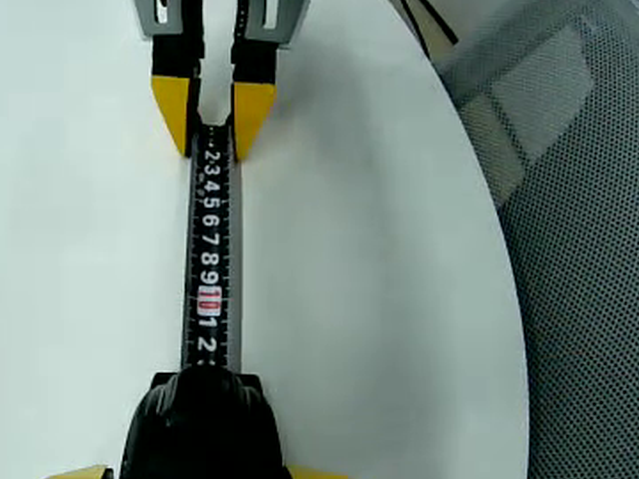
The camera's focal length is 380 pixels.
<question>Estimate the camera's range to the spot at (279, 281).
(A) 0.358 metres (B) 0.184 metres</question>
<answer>(B) 0.184 metres</answer>
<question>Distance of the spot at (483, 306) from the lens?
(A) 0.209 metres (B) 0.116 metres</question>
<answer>(A) 0.209 metres</answer>
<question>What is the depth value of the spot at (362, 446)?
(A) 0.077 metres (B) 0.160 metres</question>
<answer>(B) 0.160 metres</answer>
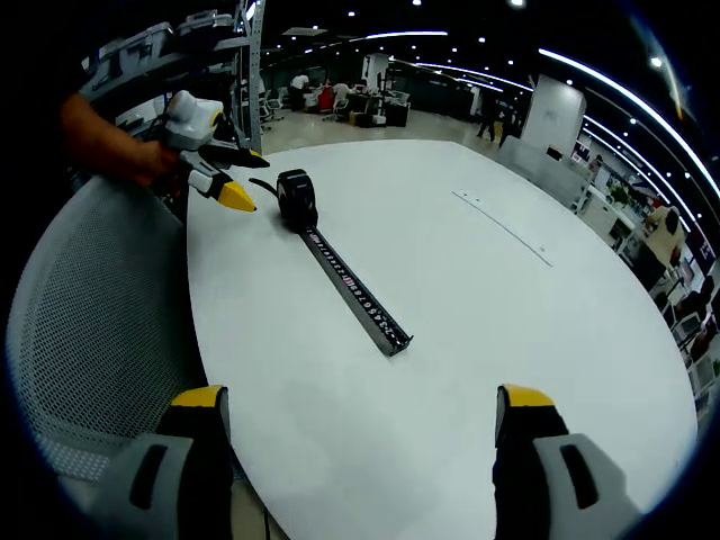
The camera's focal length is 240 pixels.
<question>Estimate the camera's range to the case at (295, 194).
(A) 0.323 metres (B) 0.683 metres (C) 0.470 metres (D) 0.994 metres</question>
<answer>(A) 0.323 metres</answer>
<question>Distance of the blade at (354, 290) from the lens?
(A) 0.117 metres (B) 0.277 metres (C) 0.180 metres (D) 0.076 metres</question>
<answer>(B) 0.277 metres</answer>
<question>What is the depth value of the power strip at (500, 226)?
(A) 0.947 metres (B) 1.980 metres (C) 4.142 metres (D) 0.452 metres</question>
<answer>(D) 0.452 metres</answer>
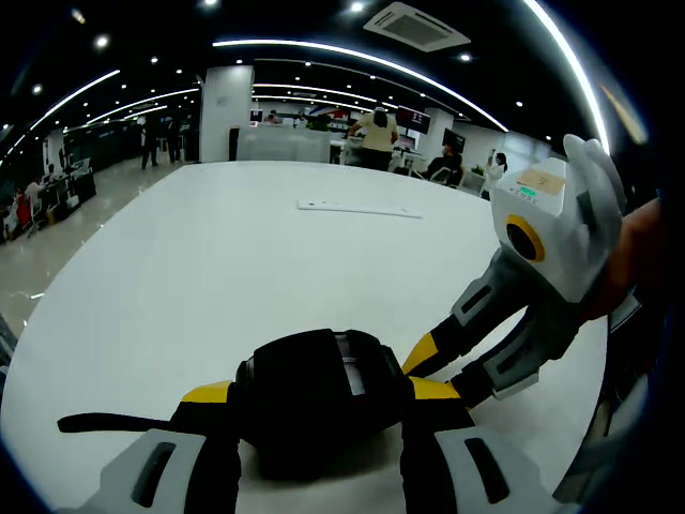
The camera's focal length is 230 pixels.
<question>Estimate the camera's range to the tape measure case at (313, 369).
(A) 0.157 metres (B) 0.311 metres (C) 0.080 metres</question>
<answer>(C) 0.080 metres</answer>
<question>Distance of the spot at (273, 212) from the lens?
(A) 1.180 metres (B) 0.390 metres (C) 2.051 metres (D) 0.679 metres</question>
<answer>(B) 0.390 metres</answer>
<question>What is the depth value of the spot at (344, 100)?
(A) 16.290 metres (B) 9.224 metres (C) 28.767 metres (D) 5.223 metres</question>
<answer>(D) 5.223 metres</answer>
